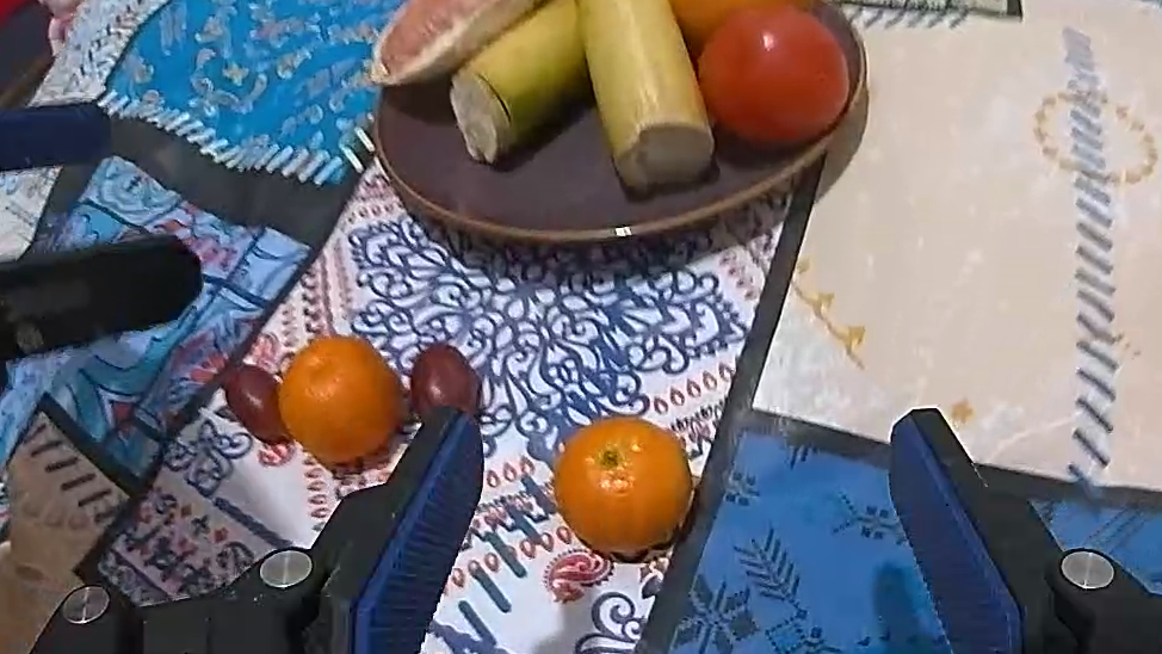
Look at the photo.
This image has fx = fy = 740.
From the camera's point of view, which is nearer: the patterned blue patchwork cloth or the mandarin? The mandarin
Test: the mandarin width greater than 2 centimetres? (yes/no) Yes
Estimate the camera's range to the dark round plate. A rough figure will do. Approx. 25 centimetres
